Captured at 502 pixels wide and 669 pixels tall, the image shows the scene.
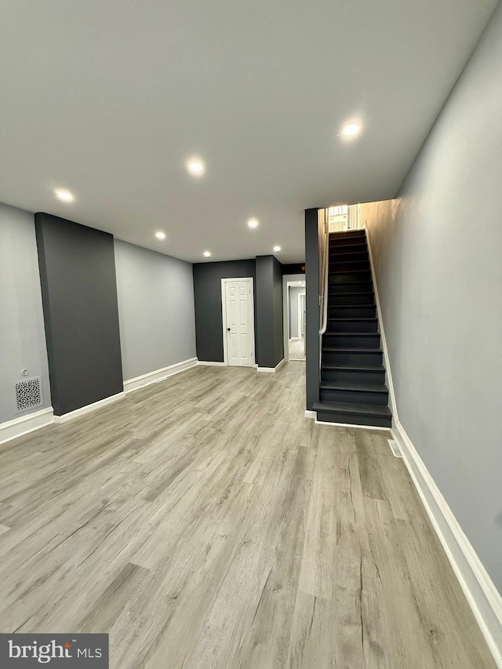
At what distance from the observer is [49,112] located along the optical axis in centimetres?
156

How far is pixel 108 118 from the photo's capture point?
1.62 m

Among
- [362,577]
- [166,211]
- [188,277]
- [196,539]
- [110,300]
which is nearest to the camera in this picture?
[362,577]

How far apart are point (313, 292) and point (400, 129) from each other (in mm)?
1678

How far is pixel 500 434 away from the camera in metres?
1.04

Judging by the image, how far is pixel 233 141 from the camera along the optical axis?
1.88 metres

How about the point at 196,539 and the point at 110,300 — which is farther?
the point at 110,300

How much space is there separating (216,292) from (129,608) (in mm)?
5662

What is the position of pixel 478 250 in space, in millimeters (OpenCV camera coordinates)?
(1080, -399, 1219)

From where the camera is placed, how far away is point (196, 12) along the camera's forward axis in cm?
106

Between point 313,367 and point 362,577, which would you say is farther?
point 313,367

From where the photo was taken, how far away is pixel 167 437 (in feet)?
9.33

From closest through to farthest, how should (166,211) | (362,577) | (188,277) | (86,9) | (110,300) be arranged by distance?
(86,9)
(362,577)
(166,211)
(110,300)
(188,277)

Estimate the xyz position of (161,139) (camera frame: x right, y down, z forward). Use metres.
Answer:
(-0.64, -1.40, 1.84)

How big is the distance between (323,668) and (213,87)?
8.84 feet

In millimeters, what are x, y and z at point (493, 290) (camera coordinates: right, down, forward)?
(1044, -189, 1102)

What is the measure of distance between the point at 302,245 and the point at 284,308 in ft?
6.71

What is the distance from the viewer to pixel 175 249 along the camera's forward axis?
5.00m

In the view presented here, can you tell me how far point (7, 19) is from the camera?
1.07 m

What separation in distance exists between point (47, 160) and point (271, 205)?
7.01 feet

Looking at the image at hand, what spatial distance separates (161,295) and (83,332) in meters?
1.95

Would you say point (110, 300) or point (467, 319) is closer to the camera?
point (467, 319)

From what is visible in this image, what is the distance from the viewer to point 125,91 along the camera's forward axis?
1.43 metres
